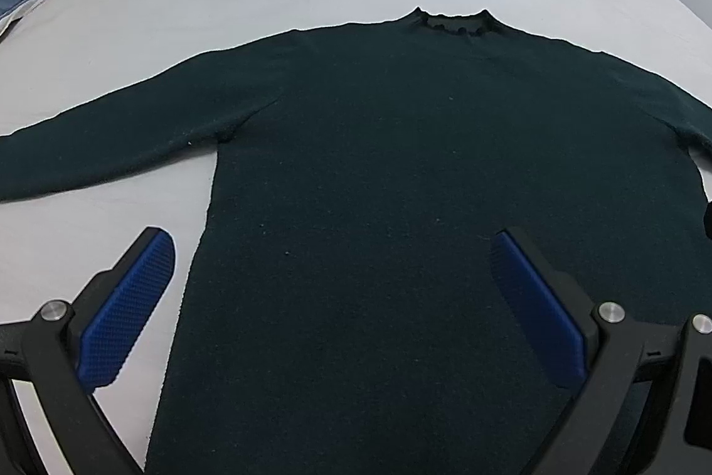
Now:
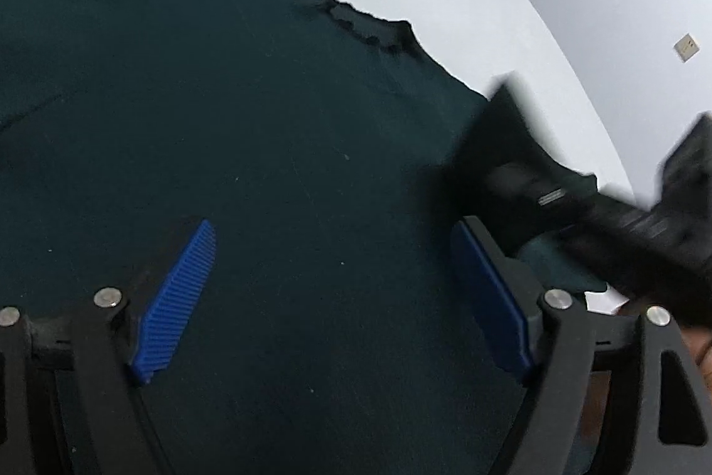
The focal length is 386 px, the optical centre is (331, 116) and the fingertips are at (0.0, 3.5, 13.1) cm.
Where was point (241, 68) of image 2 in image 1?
[372, 66]
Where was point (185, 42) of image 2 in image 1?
[336, 62]
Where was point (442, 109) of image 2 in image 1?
[530, 59]
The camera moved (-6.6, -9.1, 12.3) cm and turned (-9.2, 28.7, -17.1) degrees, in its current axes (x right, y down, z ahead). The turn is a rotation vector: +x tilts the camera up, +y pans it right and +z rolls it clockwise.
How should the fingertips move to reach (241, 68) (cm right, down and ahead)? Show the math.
In image 1: (372, 66)
Lens distortion: small
Without the rotation = (372, 66) rotated by (9.2, -28.7, 17.1) degrees = (196, -20)
Disparity in y = -20 - 68 = -88 px
Pixels from centre = -20 - 116 = -136 px
Depth = (focal length * move down - pixels from centre * move ahead) / disparity = (386 * (-9.1) - (-136) * 12.3) / (-88) = (-3512.6 - (-1672.8)) / (-88) = -1839.8 / (-88) = 20.9 cm
Right of the camera = (x - centre x) * depth / focal length = (241 - 331) * 20.9 / 386 = -4.9 cm
Down from the camera = (y - centre y) * depth / focal length = (68 - 116) * 20.9 / 386 = -2.6 cm
Offset = (right, down, depth) - fingertips = (-4.9, -2.6, 20.9) - (0.0, 3.5, 13.1) = (-4.9, -6.1, 7.8) cm
Between the fingers? no
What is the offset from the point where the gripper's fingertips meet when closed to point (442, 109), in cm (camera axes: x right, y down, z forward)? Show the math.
In image 1: (530, 59)
Lens distortion: too large to triangulate
Estimated depth ≈ 31.5 cm
Right of the camera ≈ 9.3 cm
Down from the camera ≈ -0.6 cm
Offset = (right, down, depth) - fingertips = (9.3, -0.6, 31.5) - (0.0, 3.5, 13.1) = (9.3, -4.1, 18.4) cm
Between the fingers? no
